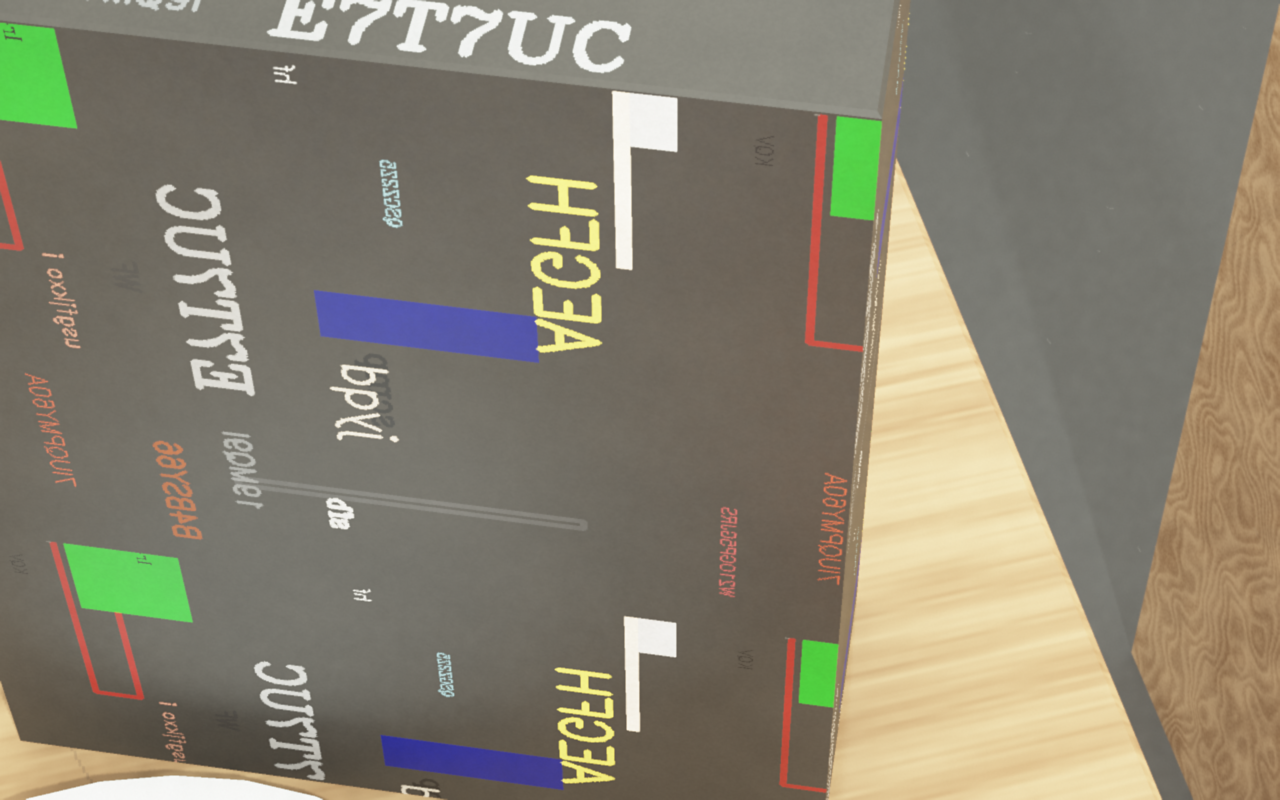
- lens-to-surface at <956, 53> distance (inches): 73.2
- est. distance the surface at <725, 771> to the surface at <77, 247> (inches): 6.9
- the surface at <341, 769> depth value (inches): 23.5
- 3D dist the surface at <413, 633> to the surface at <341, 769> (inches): 2.3
